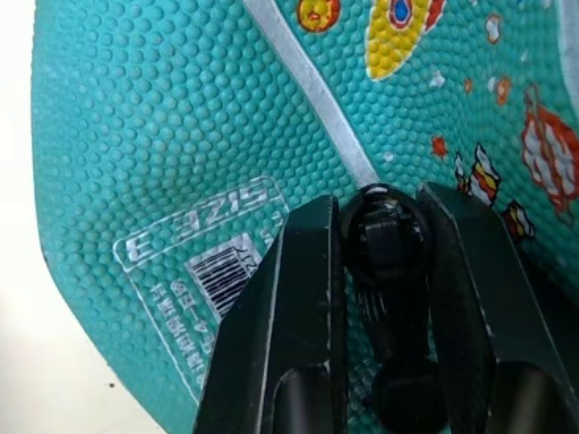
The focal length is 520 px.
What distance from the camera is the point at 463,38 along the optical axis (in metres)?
0.082

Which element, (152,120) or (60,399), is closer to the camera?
(152,120)

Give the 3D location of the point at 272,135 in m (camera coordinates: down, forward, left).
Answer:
(-0.016, 0.100, 0.003)

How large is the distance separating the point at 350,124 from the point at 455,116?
2.3 centimetres

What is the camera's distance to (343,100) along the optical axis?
10.4 cm

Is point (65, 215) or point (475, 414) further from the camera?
point (65, 215)

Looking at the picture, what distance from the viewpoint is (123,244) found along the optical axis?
10.0 centimetres

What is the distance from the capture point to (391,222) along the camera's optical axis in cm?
9.1

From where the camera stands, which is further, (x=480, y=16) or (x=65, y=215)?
(x=65, y=215)

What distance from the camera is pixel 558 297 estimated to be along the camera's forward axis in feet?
0.220

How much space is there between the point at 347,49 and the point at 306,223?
0.038m

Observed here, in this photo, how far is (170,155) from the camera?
9.3 centimetres

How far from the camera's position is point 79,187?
96mm

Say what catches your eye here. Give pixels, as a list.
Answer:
- needle [383, 240]

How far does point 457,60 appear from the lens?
0.281 feet

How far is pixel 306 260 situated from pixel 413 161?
4.2 centimetres

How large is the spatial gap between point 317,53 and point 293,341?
5.8cm

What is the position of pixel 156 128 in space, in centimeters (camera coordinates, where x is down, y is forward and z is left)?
(-1.6, 9.1, 2.3)
